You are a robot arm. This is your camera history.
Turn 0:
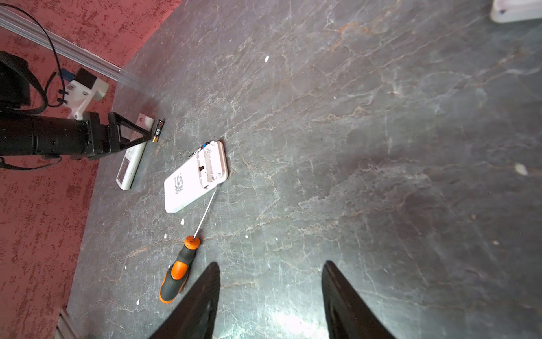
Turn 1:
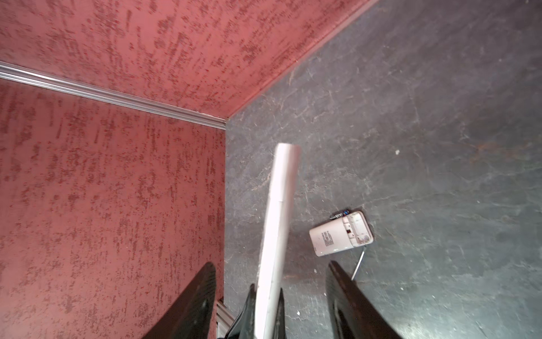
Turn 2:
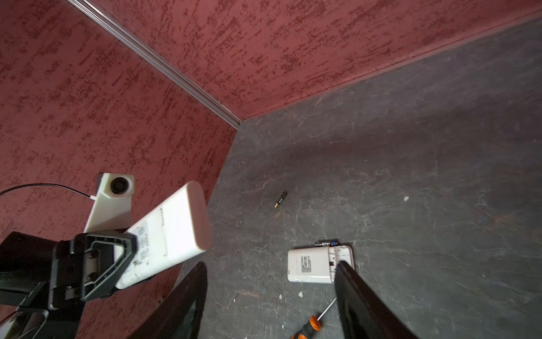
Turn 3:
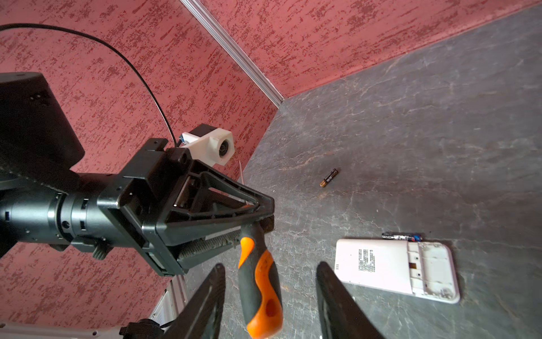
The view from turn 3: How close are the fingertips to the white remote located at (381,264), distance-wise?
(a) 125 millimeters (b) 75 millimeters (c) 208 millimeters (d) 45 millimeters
c
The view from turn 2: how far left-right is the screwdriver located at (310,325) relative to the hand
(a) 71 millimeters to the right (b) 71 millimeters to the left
a
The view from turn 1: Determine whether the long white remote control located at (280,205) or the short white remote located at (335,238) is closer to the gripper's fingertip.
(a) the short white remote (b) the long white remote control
b
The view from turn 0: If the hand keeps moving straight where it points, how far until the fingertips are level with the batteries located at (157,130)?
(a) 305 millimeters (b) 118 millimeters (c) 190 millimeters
a
